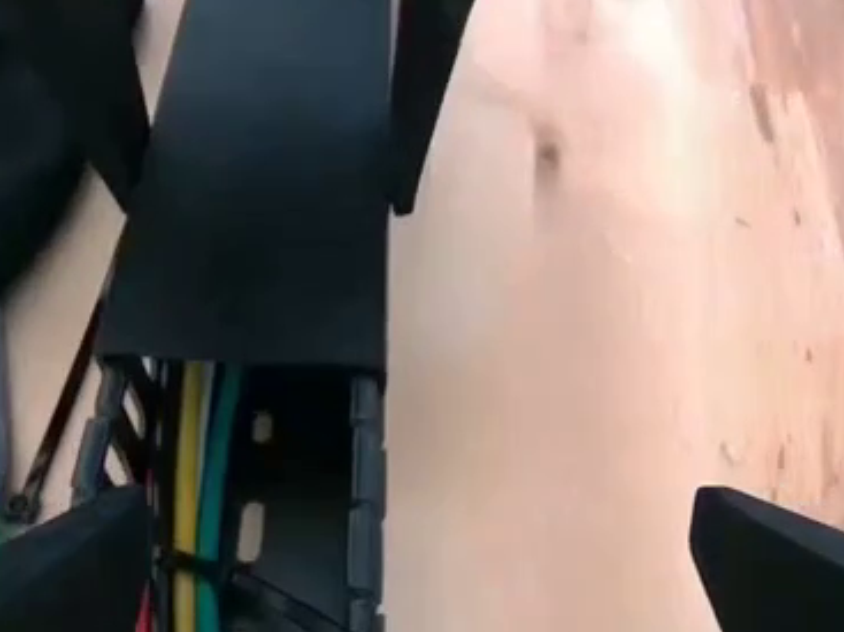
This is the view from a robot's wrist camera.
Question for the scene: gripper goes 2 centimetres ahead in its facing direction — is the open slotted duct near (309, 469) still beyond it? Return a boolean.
true
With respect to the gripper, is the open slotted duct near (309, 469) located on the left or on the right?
left
